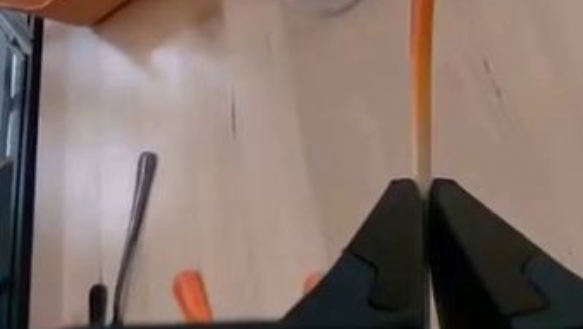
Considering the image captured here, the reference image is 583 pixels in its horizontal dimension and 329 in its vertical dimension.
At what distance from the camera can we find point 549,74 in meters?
0.238

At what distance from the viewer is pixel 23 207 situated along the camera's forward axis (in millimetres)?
505

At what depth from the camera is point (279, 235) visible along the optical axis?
32.0 centimetres

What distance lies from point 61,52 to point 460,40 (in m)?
0.401

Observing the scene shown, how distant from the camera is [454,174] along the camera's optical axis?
10.19 inches

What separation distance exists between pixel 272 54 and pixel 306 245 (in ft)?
0.413

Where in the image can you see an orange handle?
[422, 4]

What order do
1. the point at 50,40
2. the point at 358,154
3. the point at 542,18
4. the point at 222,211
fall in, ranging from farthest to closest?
the point at 50,40 → the point at 222,211 → the point at 358,154 → the point at 542,18

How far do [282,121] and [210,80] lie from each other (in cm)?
8.0

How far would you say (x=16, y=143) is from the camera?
21.37 inches

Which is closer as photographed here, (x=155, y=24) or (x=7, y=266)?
(x=155, y=24)

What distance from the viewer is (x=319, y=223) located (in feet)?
0.998

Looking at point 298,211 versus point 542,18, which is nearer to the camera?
point 542,18

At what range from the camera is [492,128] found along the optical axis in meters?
0.251

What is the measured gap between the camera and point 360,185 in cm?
29.2

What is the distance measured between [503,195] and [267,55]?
182 mm

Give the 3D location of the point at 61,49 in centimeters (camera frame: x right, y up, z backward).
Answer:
(-21.1, 10.8, -54.2)

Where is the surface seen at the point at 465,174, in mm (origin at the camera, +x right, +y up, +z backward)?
(82, -5, -255)
